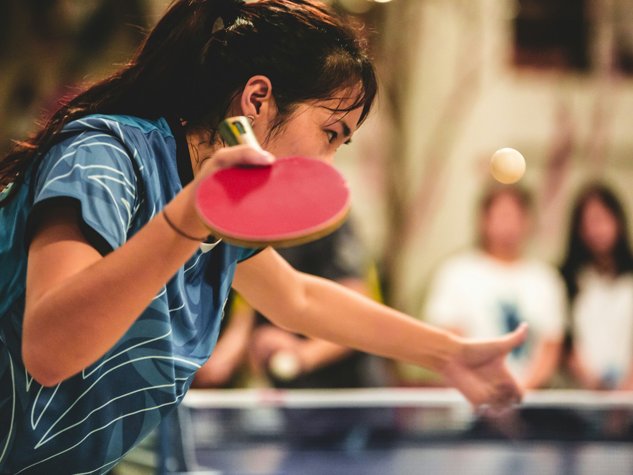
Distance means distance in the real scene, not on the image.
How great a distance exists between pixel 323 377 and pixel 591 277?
95.1 inches

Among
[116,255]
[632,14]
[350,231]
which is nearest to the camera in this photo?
[116,255]

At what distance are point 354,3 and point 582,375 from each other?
3578 mm

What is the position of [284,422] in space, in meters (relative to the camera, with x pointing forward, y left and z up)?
(4.52, 0.12, -0.66)

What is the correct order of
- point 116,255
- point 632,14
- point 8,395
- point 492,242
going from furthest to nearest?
point 632,14, point 492,242, point 8,395, point 116,255

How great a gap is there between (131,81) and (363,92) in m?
0.42

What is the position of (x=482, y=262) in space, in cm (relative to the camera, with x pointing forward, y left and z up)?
(783, -103, -16)

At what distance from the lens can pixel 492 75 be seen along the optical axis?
10.0 m

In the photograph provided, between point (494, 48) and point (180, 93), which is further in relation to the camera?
point (494, 48)

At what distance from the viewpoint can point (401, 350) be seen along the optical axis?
2.99 metres

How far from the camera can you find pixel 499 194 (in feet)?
26.0

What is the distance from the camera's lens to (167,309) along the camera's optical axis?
2.17 meters

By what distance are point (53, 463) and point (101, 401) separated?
0.13m

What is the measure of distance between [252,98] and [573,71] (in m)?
8.15

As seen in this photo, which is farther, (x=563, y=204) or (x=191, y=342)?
(x=563, y=204)

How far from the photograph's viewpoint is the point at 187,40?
7.40 ft

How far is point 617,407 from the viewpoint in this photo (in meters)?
4.53

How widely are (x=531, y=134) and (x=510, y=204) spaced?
2.22 m

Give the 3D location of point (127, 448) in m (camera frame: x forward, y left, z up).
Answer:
(2.31, 0.35, -0.39)

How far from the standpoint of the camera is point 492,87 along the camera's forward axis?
32.9 ft

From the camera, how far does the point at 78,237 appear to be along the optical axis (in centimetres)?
163

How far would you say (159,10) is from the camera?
9.78m

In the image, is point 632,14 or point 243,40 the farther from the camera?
point 632,14
